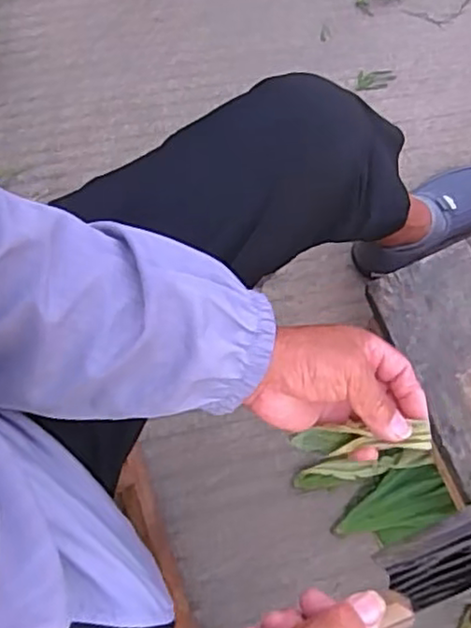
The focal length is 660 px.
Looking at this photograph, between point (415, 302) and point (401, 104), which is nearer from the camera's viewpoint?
point (415, 302)

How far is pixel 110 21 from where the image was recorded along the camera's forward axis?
110.7cm

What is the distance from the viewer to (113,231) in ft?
1.515

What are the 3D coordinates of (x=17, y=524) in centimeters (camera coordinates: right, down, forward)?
(-9.6, 9.0, 32.8)

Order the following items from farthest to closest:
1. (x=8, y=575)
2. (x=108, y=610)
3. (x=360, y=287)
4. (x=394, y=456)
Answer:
(x=360, y=287) > (x=394, y=456) > (x=108, y=610) > (x=8, y=575)

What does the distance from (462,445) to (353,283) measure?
37.2cm

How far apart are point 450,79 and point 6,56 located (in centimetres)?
76.0

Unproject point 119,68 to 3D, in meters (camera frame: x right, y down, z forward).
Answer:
(-0.197, -0.414, 1.082)

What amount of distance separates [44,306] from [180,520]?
55.5 cm

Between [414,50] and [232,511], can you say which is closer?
[232,511]

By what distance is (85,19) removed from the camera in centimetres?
111.2

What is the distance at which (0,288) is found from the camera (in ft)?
1.324

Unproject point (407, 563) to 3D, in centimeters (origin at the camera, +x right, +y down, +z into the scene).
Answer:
(12.7, 17.6, 51.4)

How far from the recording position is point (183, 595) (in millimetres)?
861

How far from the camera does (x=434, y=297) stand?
0.661 meters

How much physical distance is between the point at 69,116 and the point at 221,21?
0.306m

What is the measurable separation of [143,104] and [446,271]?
0.611 meters

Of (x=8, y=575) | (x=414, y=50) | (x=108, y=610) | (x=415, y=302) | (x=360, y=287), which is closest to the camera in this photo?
(x=8, y=575)

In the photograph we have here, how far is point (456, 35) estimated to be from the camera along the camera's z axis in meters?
1.072

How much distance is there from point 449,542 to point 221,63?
825 millimetres

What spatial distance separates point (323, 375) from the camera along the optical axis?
1.564 ft

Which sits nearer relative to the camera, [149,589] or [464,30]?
[149,589]

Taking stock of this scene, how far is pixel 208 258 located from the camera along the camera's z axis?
0.484m
